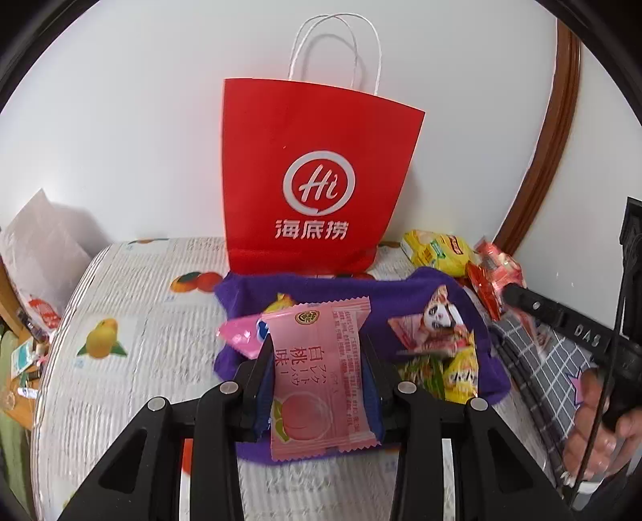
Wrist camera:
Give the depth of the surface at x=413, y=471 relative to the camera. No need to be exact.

Roughly 4 centimetres.

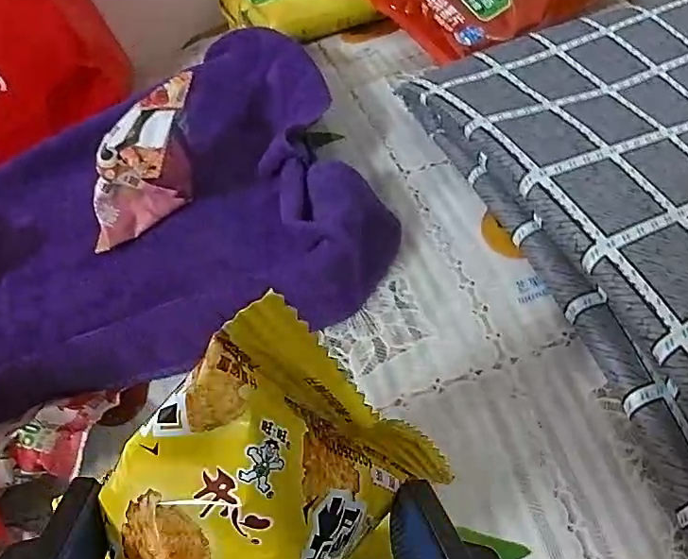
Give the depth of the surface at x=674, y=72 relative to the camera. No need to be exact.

Roughly 26 centimetres.

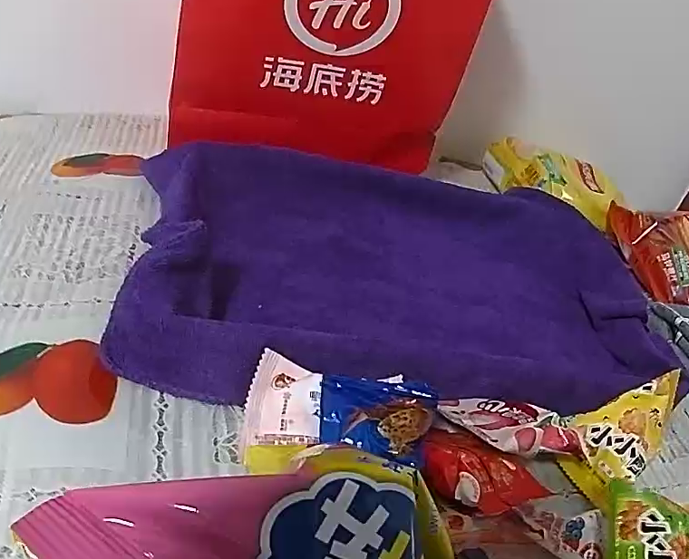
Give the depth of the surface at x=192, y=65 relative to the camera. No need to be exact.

Roughly 39 centimetres.

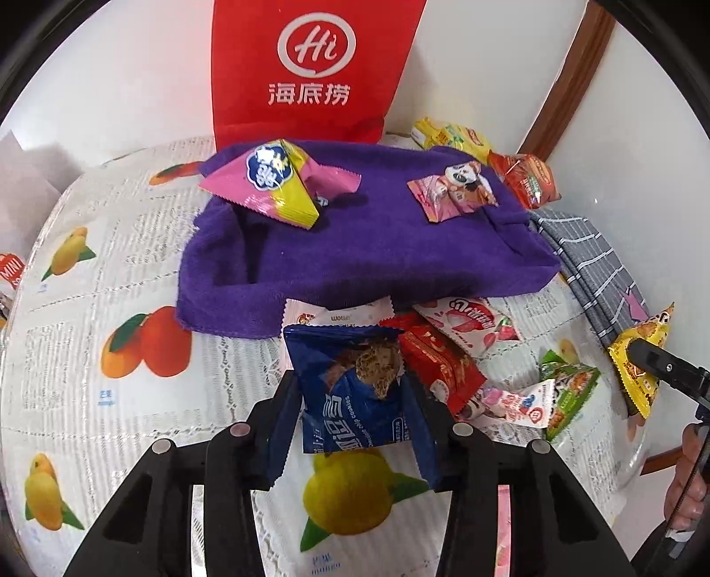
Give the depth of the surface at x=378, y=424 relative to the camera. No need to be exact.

Roughly 11 centimetres.

